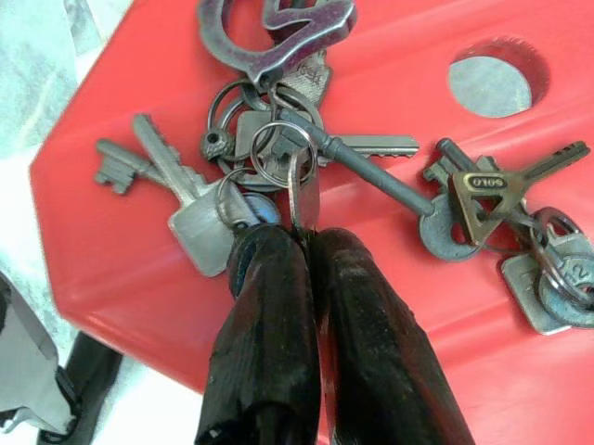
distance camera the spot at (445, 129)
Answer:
I'd say 11.8 cm.
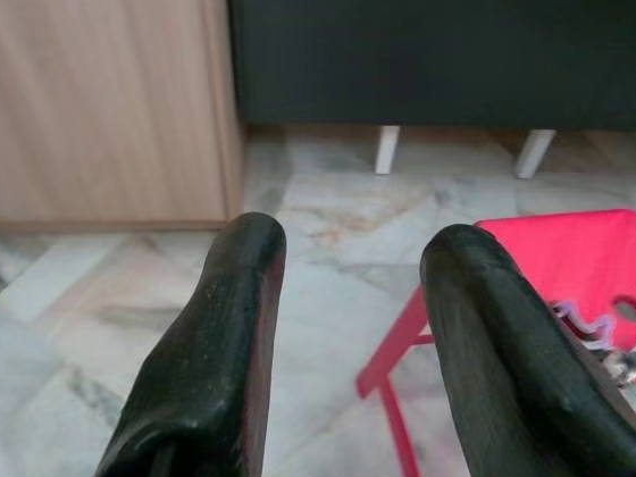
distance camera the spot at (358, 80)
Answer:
I'd say 91.4 cm.
